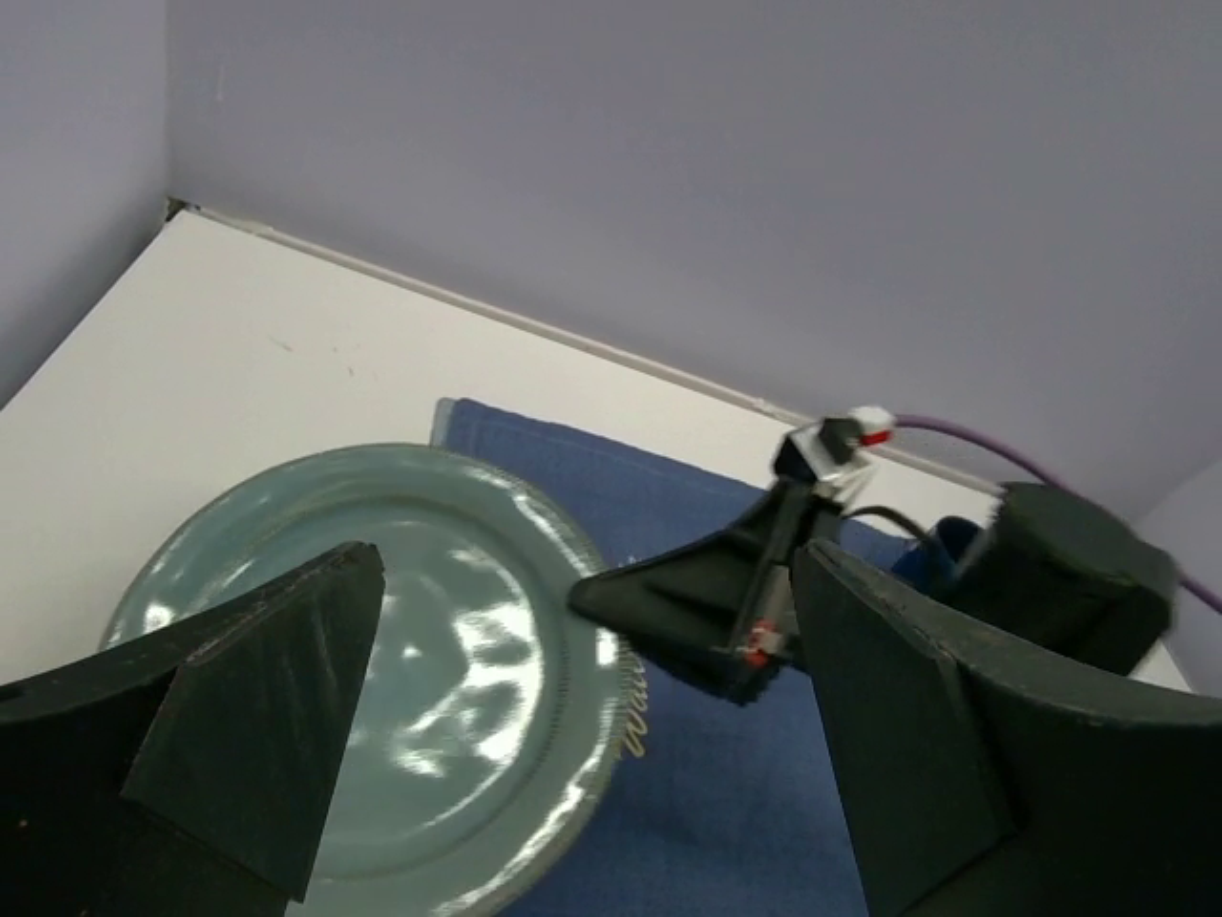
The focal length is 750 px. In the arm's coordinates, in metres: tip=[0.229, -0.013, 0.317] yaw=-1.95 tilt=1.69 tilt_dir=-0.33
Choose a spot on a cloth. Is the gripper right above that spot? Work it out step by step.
Cloth: pixel (718, 820)
Spot straight below the gripper: (391, 871)
Error right in the picture: about 0.208 m
Error up in the picture: about 0.087 m
Picture right, in the arm's axes = (cos(yaw), sin(yaw)) = (cos(-1.95), sin(-1.95)) = (-0.370, -0.929)
Picture up, in the arm's axes = (-sin(yaw), cos(yaw)) = (0.929, -0.370)
Move = error right * picture right + error up * picture up = 0.208 * (-0.370, -0.929) + 0.087 * (0.929, -0.370) = (0.004, -0.225) m
New position = tip + move = (0.229, -0.013) + (0.004, -0.225) = (0.233, -0.238) m
Length of the move = sqrt(0.004^2 + (-0.225)^2) = 0.225 m
Lined up (within 0.02 m)? 0.225 >= 0.02, so no
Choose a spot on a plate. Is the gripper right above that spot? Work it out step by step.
Plate: pixel (485, 736)
Spot straight below the gripper: (391, 871)
Error right in the picture: about 0.028 m
Error up in the picture: about 0.055 m
Picture right, in the arm's axes = (cos(yaw), sin(yaw)) = (cos(-1.95), sin(-1.95)) = (-0.370, -0.929)
Picture up, in the arm's axes = (-sin(yaw), cos(yaw)) = (0.929, -0.370)
Move = error right * picture right + error up * picture up = 0.028 * (-0.370, -0.929) + 0.055 * (0.929, -0.370) = (0.041, -0.046) m
New position = tip + move = (0.229, -0.013) + (0.041, -0.046) = (0.270, -0.059) m
Length of the move = sqrt(0.041^2 + (-0.046)^2) = 0.062 m
Lined up (within 0.02 m)? 0.062 >= 0.02, so no
